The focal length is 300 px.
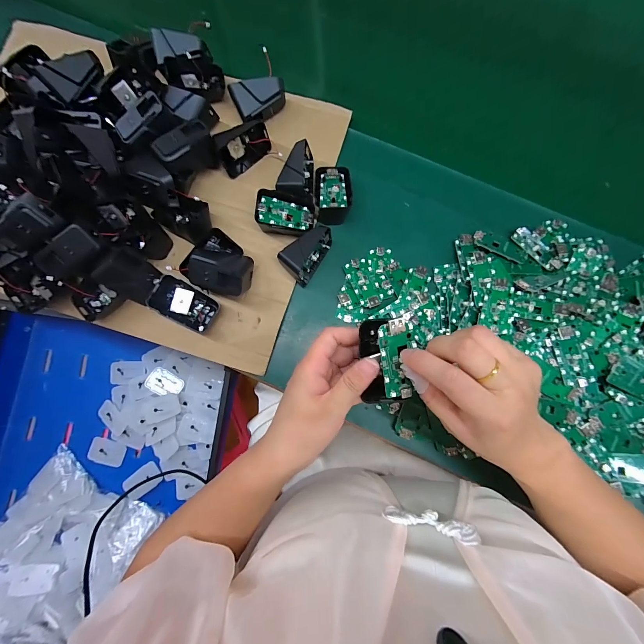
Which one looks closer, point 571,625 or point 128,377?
point 571,625

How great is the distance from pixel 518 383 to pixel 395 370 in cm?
8.2

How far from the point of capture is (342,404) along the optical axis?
0.750 feet

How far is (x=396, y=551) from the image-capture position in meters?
0.193

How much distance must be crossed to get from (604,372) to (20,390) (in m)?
0.970

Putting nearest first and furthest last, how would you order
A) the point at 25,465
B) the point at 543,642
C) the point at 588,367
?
the point at 543,642 < the point at 588,367 < the point at 25,465

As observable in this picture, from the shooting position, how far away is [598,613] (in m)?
0.165

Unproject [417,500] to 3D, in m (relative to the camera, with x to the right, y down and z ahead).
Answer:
(0.077, 0.145, 0.246)

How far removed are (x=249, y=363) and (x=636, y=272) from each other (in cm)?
48.7

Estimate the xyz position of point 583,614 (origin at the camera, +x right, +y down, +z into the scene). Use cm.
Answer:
(14.2, 15.9, 16.5)

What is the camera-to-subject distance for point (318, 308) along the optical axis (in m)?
0.374

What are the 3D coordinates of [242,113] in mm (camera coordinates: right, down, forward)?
(-99, -260, 378)

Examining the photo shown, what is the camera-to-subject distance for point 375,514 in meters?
0.215

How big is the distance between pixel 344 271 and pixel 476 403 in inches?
8.82

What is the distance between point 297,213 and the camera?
14.46 inches

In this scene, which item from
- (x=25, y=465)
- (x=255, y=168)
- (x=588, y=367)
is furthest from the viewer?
(x=25, y=465)

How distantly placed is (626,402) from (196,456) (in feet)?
2.151

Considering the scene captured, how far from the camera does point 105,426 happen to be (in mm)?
605

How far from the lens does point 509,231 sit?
37.7cm

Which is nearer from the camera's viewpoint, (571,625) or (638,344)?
(571,625)

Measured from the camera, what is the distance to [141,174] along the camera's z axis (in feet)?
1.096

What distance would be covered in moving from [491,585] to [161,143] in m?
0.483

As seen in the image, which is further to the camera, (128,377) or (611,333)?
(128,377)
